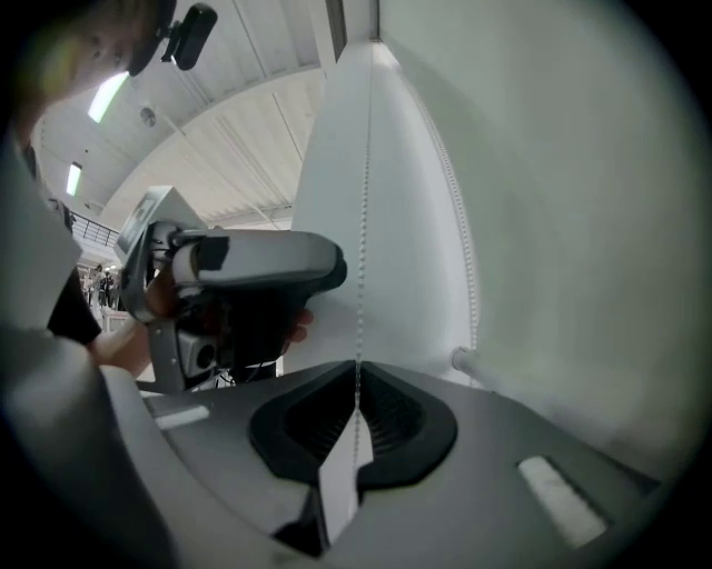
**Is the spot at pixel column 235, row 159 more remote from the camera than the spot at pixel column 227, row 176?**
No

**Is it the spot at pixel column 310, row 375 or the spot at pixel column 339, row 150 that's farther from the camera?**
The spot at pixel column 339, row 150

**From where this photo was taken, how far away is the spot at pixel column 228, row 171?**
Approximately 171 cm

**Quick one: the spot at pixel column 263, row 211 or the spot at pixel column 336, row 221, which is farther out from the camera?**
The spot at pixel column 263, row 211

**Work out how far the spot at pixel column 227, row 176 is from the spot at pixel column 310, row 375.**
Approximately 293 cm

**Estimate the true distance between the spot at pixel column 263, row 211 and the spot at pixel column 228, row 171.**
Approximately 100 cm

